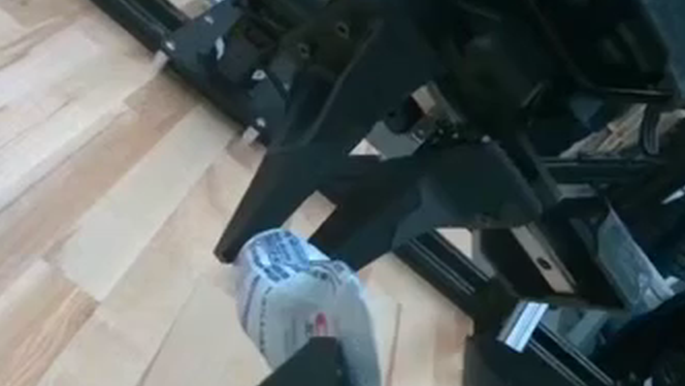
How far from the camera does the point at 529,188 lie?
0.634 feet

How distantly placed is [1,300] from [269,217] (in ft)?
0.809

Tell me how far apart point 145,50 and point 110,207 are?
22.6 centimetres

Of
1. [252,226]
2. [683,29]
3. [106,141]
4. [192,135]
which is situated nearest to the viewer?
[683,29]

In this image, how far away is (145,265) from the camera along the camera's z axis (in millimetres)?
445

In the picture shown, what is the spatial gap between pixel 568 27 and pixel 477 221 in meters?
0.059

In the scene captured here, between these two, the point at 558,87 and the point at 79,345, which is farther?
the point at 79,345

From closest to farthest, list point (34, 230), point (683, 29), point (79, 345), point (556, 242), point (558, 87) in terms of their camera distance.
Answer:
point (683, 29)
point (558, 87)
point (556, 242)
point (79, 345)
point (34, 230)

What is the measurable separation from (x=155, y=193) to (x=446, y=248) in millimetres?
359

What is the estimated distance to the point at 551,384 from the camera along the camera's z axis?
83mm

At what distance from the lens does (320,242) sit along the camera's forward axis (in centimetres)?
19.1

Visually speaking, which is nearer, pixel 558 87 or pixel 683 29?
pixel 683 29

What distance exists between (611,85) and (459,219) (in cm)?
5.5

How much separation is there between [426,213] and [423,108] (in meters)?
0.036

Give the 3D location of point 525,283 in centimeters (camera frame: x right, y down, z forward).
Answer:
(6.8, 3.4, 24.8)

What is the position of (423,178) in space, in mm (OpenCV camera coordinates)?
(23, -4, 191)

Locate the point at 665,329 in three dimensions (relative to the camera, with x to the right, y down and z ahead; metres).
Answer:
(0.876, 0.370, 1.778)

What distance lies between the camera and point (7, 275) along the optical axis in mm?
367

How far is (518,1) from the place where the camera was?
18.4 cm

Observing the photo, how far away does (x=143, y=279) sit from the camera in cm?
43.4

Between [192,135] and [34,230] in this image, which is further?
[192,135]

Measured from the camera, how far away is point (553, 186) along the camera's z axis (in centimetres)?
21.2

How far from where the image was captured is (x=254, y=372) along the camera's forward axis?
444 mm
